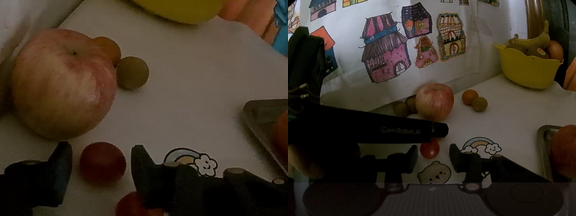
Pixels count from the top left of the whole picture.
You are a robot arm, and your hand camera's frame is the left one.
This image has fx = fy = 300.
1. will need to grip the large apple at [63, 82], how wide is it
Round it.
Around 0.06 m across.
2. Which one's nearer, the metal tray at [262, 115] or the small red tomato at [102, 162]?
The small red tomato is in front.
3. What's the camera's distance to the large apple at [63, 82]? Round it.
About 0.15 m.
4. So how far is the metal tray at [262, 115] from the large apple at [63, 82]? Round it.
0.23 m
